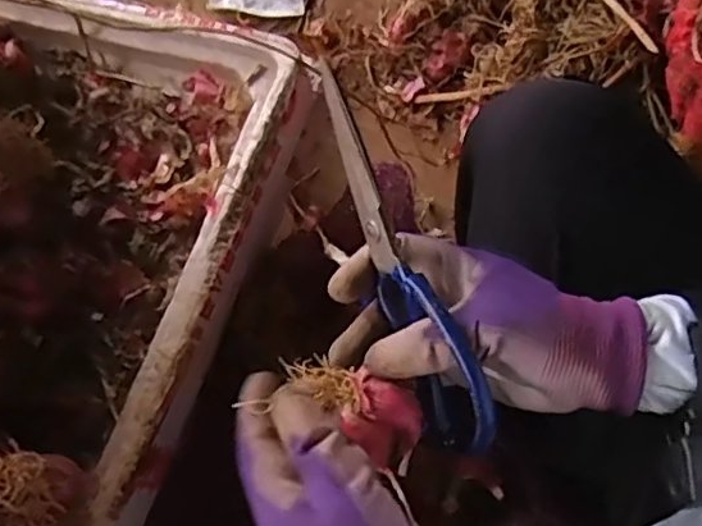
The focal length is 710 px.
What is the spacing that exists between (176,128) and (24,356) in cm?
17.7

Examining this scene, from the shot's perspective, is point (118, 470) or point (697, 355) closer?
point (697, 355)

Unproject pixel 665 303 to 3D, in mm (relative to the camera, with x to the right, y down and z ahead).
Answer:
(155, 20, 339)

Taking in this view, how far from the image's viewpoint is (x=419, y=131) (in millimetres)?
900

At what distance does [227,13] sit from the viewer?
974mm

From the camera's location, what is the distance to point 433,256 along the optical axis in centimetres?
35.9

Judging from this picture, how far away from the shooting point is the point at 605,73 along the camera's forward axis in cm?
76.6

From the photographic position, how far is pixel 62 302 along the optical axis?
18.55 inches

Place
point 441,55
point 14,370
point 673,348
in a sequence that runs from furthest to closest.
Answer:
1. point 441,55
2. point 14,370
3. point 673,348

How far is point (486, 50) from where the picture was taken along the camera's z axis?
34.52 inches

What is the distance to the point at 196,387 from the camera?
1.431 feet

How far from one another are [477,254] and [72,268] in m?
0.269

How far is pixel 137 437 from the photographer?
40.9 cm

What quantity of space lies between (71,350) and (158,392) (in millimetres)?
76

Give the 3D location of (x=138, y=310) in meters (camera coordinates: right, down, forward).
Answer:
(-0.134, 0.031, 0.467)

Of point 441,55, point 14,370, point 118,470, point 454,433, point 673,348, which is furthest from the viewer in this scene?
point 441,55

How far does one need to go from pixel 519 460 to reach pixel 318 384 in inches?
8.38

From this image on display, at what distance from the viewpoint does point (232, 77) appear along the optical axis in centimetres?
51.0

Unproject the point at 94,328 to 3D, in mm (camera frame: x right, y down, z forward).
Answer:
(-161, 42, 465)

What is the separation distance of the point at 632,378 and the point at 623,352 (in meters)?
0.015

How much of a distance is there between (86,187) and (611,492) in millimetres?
419

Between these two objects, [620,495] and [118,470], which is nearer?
[118,470]

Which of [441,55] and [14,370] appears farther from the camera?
[441,55]
